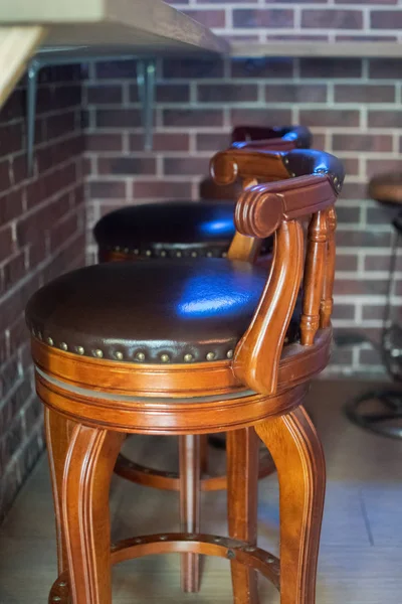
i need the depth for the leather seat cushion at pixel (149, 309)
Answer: 1.855 m
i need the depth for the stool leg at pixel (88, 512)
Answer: 1.899 m
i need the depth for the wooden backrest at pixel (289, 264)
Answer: 1.774 m
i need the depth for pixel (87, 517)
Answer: 1.902 m
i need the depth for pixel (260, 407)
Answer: 1.861 m
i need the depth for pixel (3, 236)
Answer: 2.744 m
